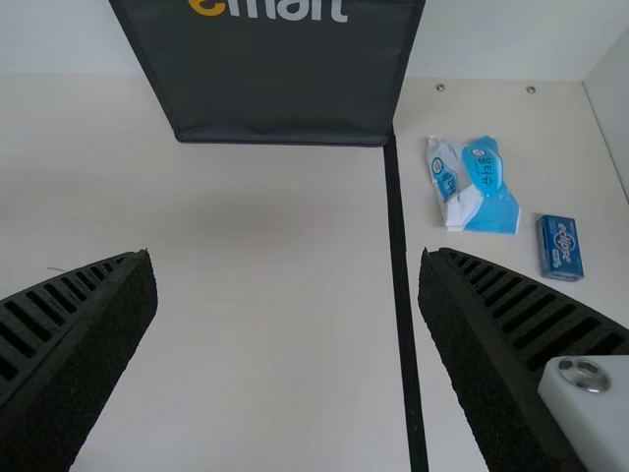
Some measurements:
1. distance from the black strip @ column 401, row 276 to the blue-white packet @ column 476, row 188 (centimeters)? Tell me briefly.
I'd say 13.3 cm.
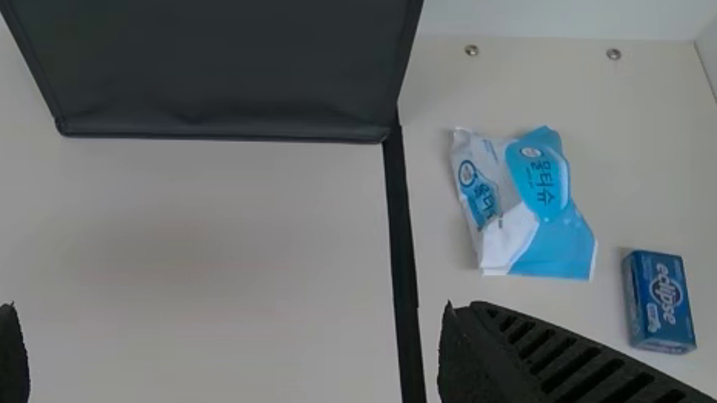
2. distance from the blue-and-white packet @ column 523, row 208 to the small blue box @ column 657, row 302 (centimeters)? Tell me briefly.
I'd say 13.0 cm.
